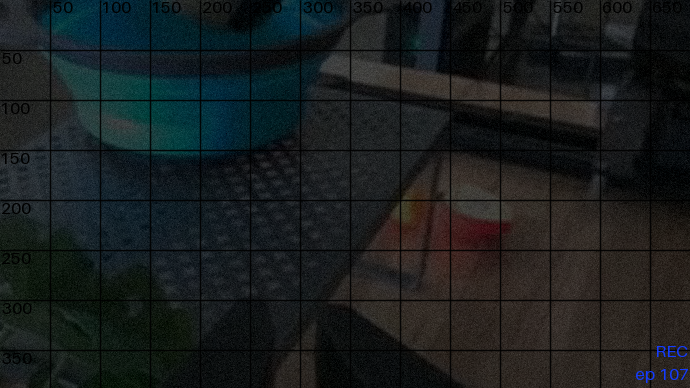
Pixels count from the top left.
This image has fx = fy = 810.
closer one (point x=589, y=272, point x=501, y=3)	Point x=589, y=272.
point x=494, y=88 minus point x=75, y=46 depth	0.53m.
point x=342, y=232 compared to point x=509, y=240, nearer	Point x=342, y=232.
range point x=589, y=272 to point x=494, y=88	0.33m.
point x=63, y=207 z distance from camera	0.41m.
